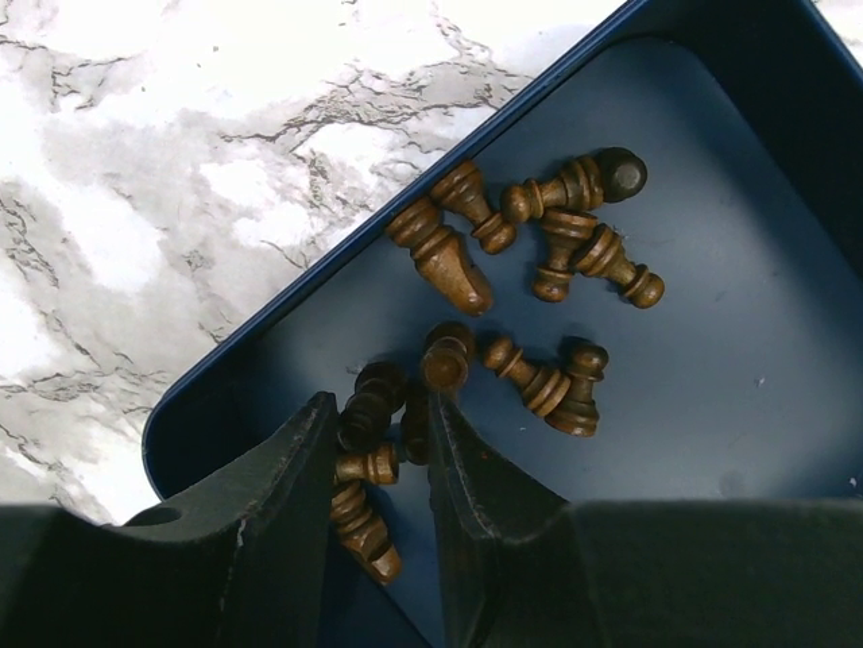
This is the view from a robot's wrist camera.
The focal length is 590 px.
How far forward until the jaws are level with the blue box near <788, 390> in m? Roughly is fine. Tell me briefly. Estimated 0.02 m.
what sideways move puts the gripper in line with the blue box near <788, 390> in m? Roughly is fine. Tell me briefly. I'd say 0.12 m to the right.
